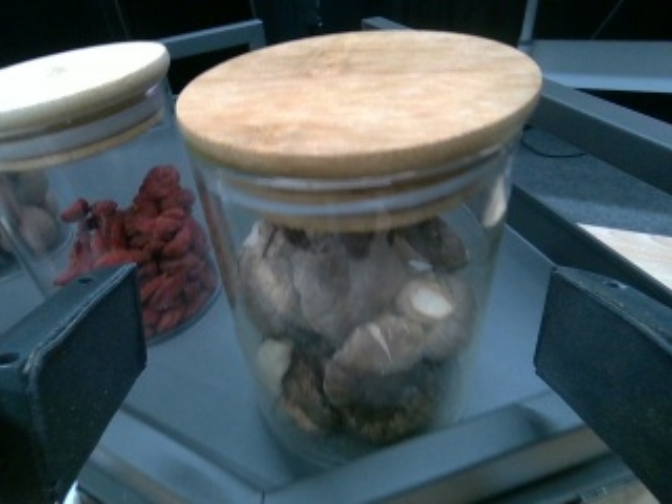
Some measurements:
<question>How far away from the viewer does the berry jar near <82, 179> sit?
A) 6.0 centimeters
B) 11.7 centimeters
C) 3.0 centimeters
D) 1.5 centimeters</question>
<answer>B</answer>
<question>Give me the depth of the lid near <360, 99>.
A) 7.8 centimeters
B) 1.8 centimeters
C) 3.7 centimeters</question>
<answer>A</answer>
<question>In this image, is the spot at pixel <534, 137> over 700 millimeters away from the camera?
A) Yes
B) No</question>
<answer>A</answer>
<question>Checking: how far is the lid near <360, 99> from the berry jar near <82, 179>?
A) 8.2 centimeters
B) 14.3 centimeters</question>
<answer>A</answer>
